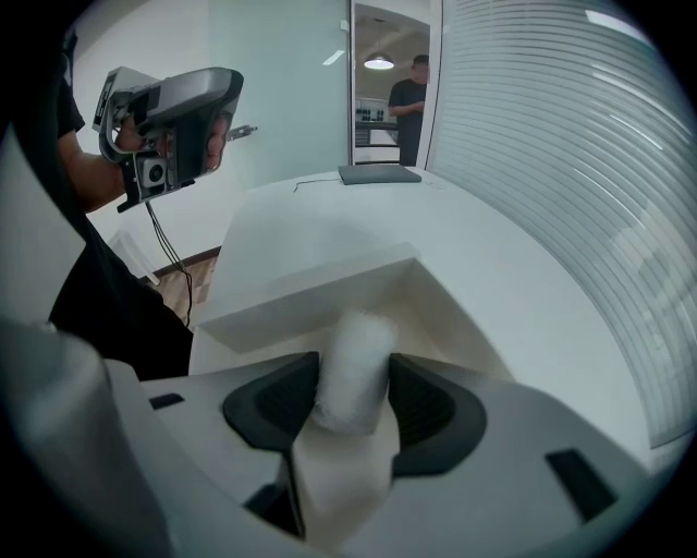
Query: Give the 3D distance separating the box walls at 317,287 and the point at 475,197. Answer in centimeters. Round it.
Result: 49
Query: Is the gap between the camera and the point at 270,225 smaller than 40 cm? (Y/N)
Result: Y
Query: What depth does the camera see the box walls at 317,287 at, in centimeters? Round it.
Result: 12
